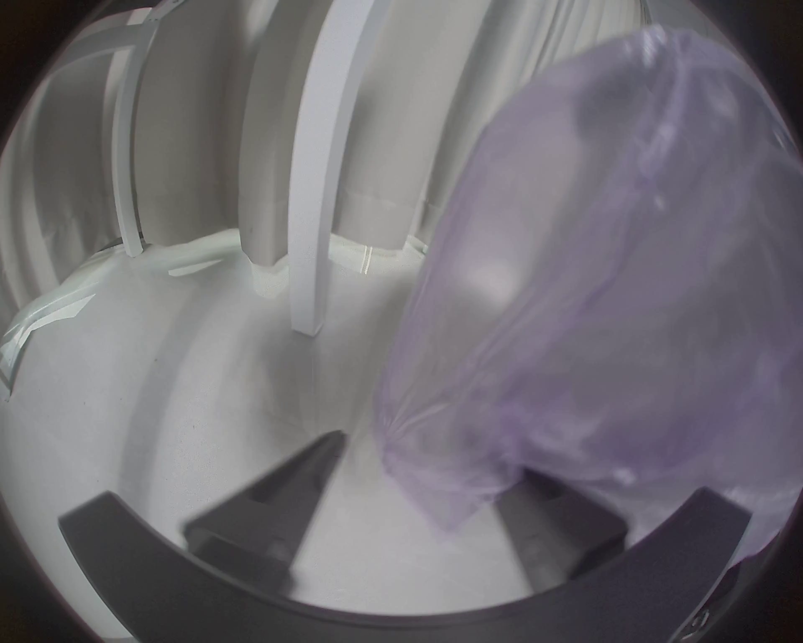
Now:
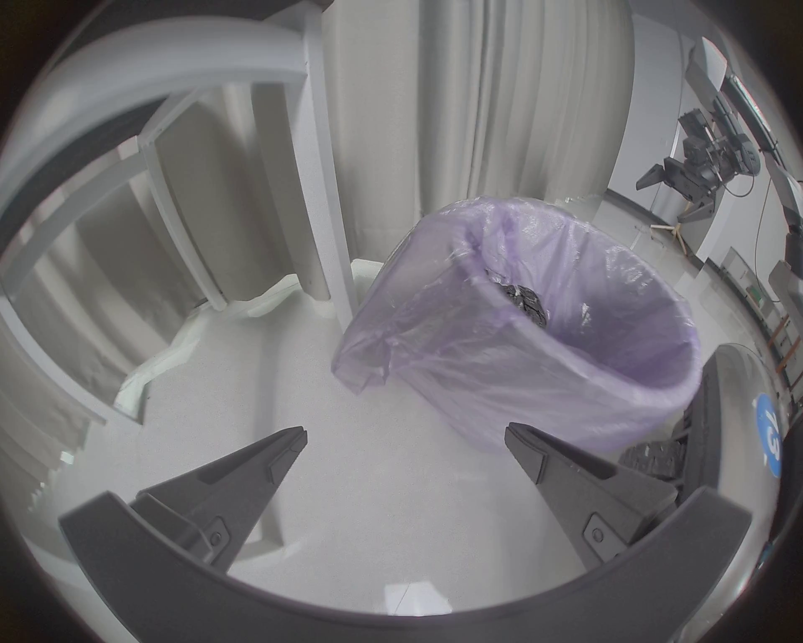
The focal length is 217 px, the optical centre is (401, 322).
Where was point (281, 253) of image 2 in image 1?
[231, 192]
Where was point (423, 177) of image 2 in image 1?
[440, 157]
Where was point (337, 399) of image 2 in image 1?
[238, 437]
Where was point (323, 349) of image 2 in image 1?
[239, 338]
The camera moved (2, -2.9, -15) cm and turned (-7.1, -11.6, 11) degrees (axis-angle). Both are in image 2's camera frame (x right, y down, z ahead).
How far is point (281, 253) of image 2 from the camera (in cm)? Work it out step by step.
In image 1: (231, 192)
Lens distortion: too large to triangulate
Depth by eye ≈ 41.6 cm
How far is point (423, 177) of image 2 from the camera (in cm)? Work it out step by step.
In image 1: (440, 157)
Lens distortion: too large to triangulate
Depth by eye ≈ 42.6 cm
